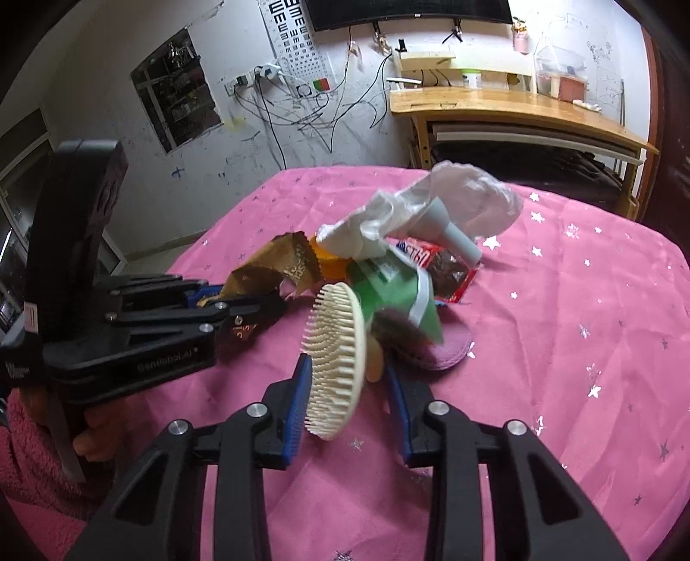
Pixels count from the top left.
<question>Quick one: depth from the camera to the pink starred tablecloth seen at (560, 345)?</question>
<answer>I'd say 11.3cm.</answer>
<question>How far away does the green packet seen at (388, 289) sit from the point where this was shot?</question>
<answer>It's 12.5cm away.</answer>
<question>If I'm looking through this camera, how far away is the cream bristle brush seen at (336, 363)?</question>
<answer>I'd estimate 10.5cm.</answer>
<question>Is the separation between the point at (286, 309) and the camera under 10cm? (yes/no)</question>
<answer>no</answer>
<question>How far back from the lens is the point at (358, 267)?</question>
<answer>I'd estimate 15.2cm.</answer>
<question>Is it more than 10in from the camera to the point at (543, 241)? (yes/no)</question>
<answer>no</answer>
